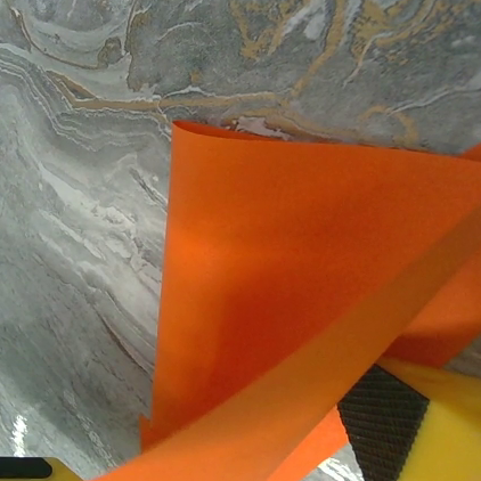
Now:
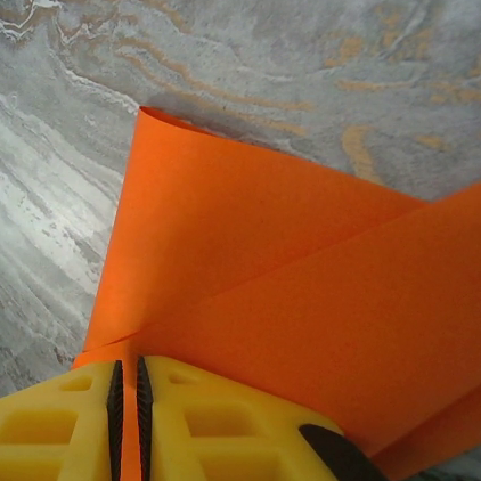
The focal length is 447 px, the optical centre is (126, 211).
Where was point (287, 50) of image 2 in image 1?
out of view
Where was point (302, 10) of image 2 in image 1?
out of view
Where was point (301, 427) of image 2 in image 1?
on the gripper
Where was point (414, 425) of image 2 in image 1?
out of view
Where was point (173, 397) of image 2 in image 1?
moved
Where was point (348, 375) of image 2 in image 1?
out of view
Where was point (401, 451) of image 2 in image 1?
out of view
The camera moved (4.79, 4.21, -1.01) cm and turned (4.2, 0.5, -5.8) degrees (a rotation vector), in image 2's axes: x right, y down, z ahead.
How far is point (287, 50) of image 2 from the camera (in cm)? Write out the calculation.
In image 1: out of view, so can't triangulate
Depth by eye ~ 6.7 cm
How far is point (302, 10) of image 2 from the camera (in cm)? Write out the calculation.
In image 1: out of view, so can't triangulate
Depth by eye ~ 6.4 cm
